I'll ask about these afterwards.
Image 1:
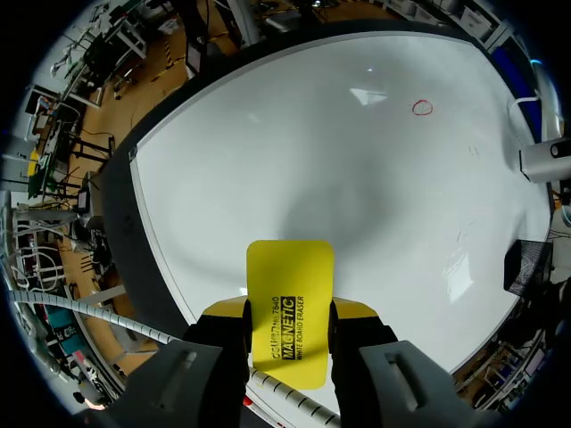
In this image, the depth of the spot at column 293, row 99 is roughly 0.177 m.
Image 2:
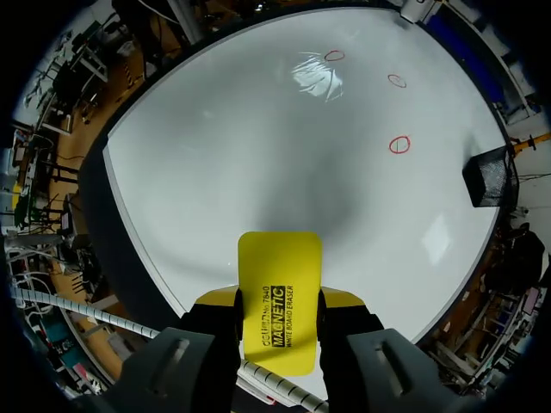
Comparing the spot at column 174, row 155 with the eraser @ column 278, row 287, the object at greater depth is the spot at column 174, row 155.
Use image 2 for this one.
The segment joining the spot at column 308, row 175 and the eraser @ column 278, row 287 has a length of 0.122 m.
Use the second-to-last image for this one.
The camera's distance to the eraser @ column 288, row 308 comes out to 0.091 m.
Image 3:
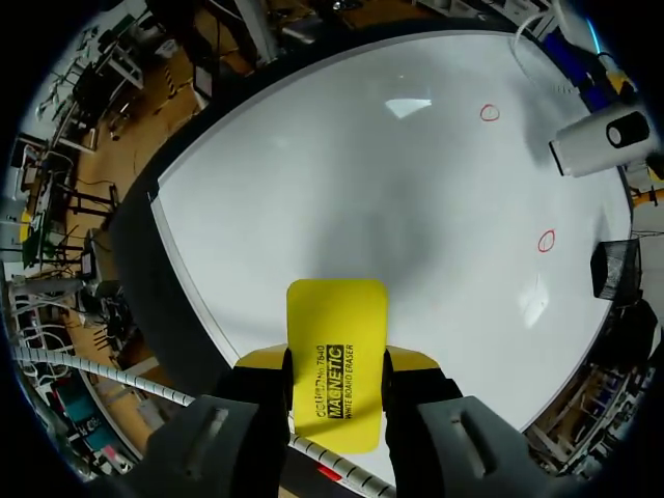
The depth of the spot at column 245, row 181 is 0.181 m.
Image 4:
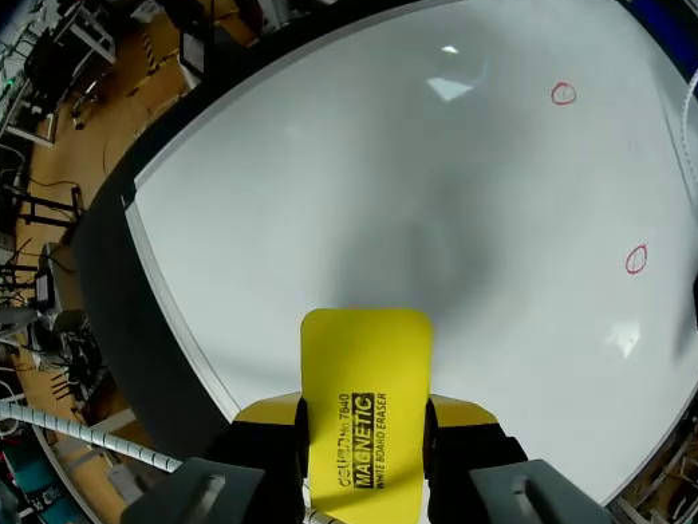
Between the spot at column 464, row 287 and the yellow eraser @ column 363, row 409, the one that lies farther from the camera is the spot at column 464, row 287.
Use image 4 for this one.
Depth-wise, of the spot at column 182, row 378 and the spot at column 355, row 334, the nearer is the spot at column 355, row 334.
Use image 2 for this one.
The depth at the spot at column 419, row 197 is 0.177 m.
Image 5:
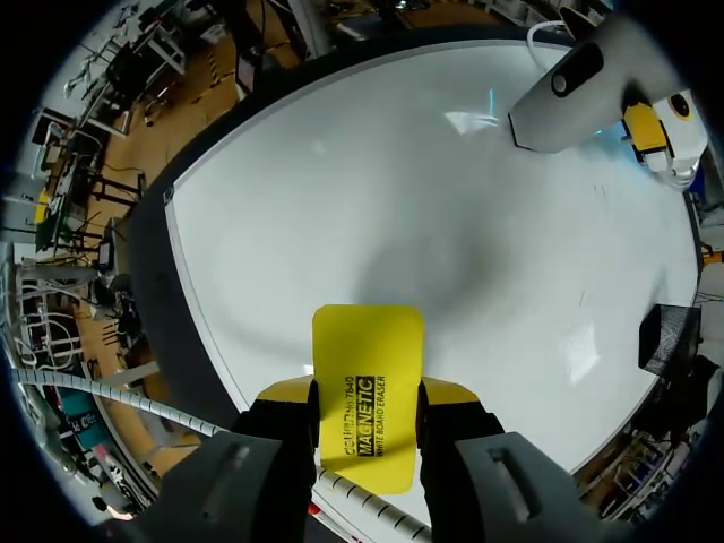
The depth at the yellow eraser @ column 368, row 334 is 0.097 m.
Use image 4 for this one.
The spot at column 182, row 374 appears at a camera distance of 0.187 m.
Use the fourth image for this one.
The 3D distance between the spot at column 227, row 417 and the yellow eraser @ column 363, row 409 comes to 0.153 m.
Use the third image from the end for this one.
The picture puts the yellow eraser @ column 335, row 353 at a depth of 0.092 m.
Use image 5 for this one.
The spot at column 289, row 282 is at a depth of 0.183 m.
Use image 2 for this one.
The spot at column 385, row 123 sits 0.182 m from the camera.
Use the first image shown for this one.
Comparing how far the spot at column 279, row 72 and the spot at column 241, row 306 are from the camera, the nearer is the spot at column 241, row 306.
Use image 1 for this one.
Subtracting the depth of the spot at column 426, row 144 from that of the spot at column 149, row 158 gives 0.036 m.
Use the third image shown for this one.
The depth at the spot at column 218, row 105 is 0.189 m.
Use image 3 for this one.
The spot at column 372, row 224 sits 0.174 m from the camera.
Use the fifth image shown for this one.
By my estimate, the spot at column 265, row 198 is 0.186 m from the camera.
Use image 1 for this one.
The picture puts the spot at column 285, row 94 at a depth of 0.178 m.
